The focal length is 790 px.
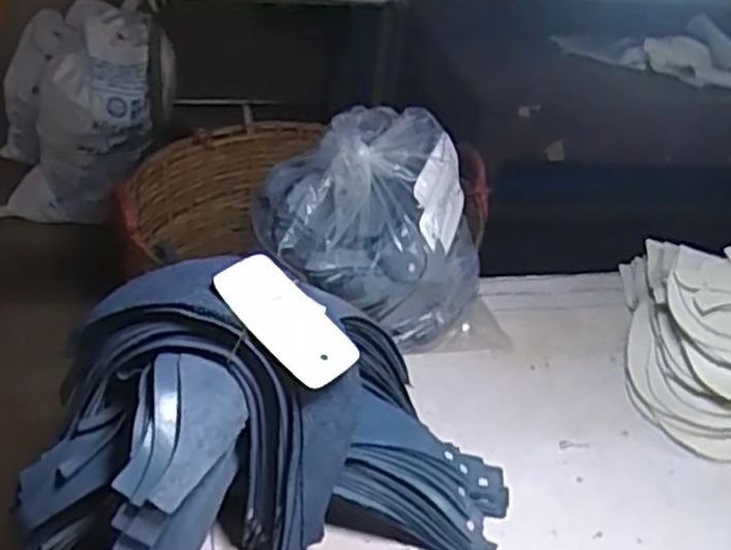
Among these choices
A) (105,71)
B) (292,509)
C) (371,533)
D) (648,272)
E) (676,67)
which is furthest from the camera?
(105,71)

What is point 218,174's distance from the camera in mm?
1914

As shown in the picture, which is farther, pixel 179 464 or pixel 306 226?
pixel 306 226

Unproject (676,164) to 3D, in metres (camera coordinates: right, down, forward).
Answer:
(0.776, -0.277, 1.976)

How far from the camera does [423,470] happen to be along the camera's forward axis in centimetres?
60.0

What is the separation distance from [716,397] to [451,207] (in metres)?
0.308

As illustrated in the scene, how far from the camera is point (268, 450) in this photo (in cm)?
54.5

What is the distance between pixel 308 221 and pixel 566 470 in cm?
32.8

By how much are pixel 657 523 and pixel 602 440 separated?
0.099 m

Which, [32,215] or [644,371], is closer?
[644,371]

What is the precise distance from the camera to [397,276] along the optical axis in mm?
719

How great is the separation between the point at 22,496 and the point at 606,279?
693 millimetres

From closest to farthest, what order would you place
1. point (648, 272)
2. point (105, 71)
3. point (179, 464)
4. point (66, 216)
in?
1. point (179, 464)
2. point (648, 272)
3. point (105, 71)
4. point (66, 216)

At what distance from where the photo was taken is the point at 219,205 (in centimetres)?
194.0

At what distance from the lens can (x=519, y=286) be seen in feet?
3.092

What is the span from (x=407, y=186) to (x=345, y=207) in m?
0.066

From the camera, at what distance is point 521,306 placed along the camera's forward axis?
2.984ft

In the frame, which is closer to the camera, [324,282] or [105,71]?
[324,282]

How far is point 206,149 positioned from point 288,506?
1.434 metres

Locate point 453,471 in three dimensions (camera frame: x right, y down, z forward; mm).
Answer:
(67, 150, 606)

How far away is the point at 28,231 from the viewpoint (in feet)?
8.998

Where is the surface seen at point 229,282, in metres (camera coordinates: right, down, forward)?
(-0.091, 0.005, 0.532)

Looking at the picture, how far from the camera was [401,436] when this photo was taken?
1.995 feet
